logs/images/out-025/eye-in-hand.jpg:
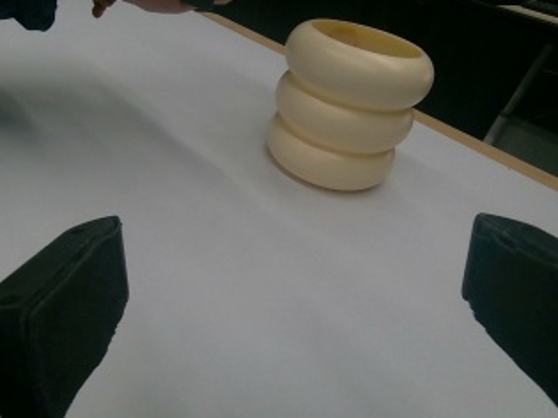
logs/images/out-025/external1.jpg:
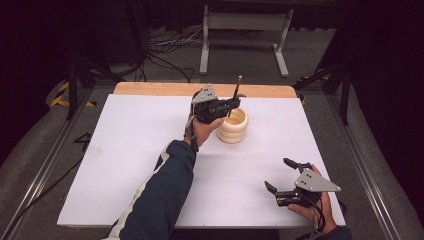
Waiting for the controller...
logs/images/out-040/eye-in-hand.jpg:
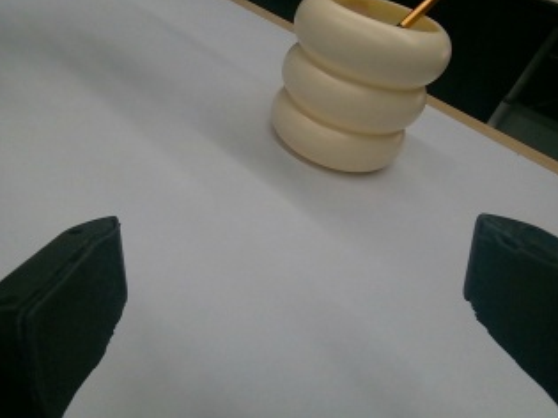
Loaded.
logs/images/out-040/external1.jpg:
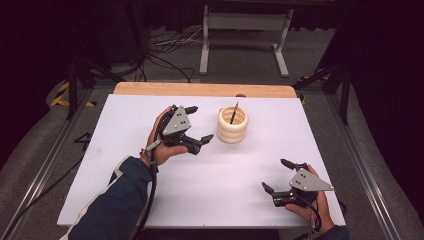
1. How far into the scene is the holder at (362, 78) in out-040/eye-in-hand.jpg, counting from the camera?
About 231 millimetres
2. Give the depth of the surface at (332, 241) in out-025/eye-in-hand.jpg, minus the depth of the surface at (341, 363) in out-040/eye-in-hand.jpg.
80 millimetres
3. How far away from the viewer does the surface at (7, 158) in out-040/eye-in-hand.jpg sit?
About 203 millimetres
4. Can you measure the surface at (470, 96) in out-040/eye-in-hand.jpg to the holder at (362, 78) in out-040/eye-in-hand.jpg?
About 1626 millimetres
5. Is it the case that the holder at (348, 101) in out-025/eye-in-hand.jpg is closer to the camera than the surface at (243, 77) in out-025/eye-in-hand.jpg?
Yes
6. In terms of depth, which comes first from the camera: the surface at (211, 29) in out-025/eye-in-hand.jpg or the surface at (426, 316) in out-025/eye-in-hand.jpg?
The surface at (426, 316) in out-025/eye-in-hand.jpg
